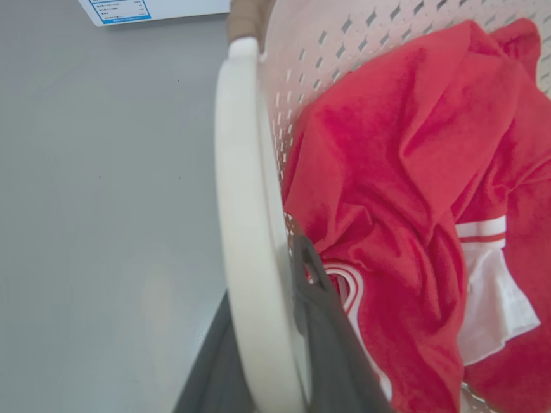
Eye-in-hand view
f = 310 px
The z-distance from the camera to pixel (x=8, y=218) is 20.9 centimeters.
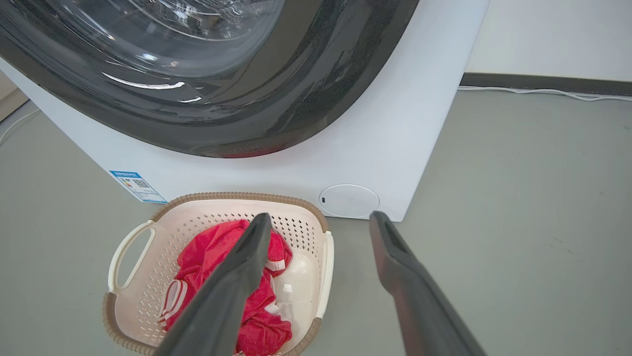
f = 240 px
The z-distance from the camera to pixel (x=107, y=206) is 63.0 centimeters.
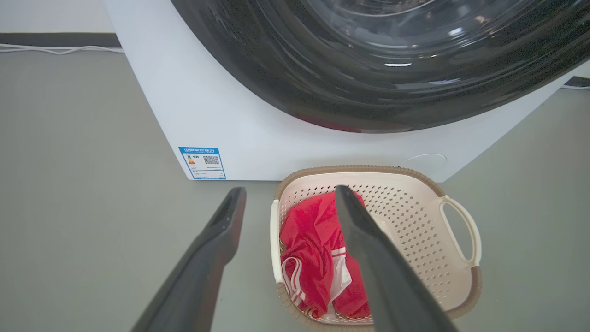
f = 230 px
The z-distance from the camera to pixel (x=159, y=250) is 41.9 centimeters.
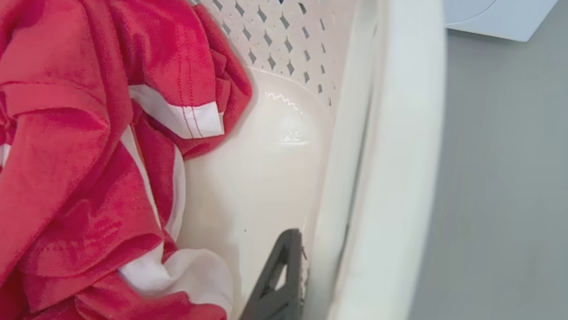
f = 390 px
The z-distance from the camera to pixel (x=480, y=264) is 18.8 centimeters.
